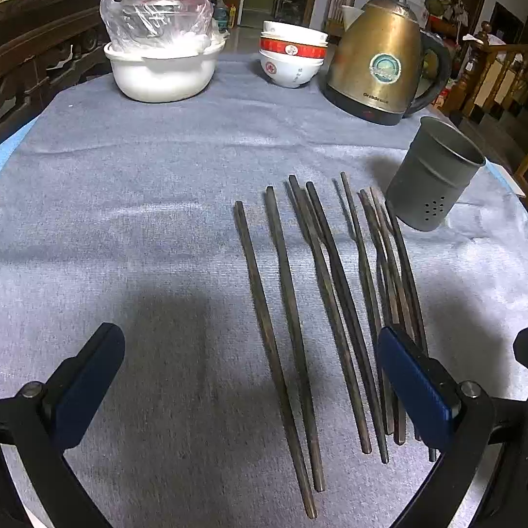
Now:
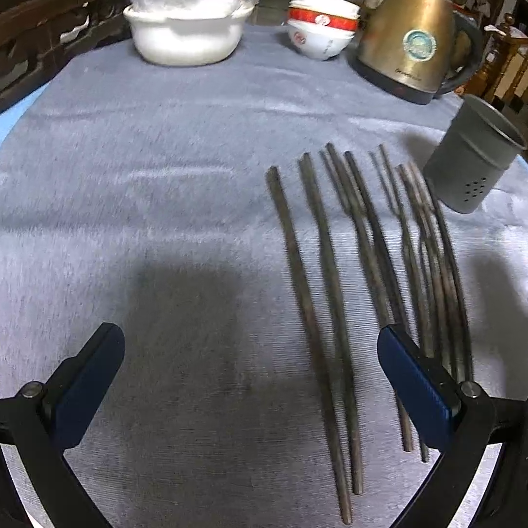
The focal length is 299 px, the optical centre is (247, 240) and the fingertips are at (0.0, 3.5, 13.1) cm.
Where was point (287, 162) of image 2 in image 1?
[253, 195]
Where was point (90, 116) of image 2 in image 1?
[75, 154]
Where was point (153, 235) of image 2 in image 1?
[132, 268]
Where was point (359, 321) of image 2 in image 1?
[316, 338]
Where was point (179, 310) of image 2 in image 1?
[157, 331]
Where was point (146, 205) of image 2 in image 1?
[126, 240]
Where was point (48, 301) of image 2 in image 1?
[44, 325]
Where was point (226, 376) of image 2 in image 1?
[198, 387]
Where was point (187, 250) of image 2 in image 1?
[162, 280]
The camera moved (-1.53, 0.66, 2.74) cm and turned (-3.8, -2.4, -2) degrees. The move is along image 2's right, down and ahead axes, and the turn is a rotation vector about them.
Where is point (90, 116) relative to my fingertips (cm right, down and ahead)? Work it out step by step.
Same point in image 1: (75, 154)
Lens distortion: too large to triangulate
Depth by eye ≈ 25.6 cm
Right of the camera ≈ -16.1 cm
Down from the camera ≈ -12.7 cm
From the fingertips = (right, down, depth) - fingertips = (-16.1, -12.7, 25.6) - (0.0, 3.5, 13.1) = (-16.1, -16.2, 12.5) cm
Would the fingertips close on that exact spot? no
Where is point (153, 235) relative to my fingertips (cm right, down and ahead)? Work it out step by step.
Same point in image 1: (132, 268)
Lens distortion: small
Without the rotation = (132, 268) rotated by (3.8, 2.4, 2) degrees = (146, 244)
Disparity in y = 244 - 235 = 9 px, too small to triangulate
Depth by eye ≈ 18.5 cm
Right of the camera ≈ -6.1 cm
Down from the camera ≈ -0.3 cm
From the fingertips = (right, down, depth) - fingertips = (-6.1, -0.3, 18.5) - (0.0, 3.5, 13.1) = (-6.1, -3.8, 5.4) cm
Would the fingertips close on that exact spot? no
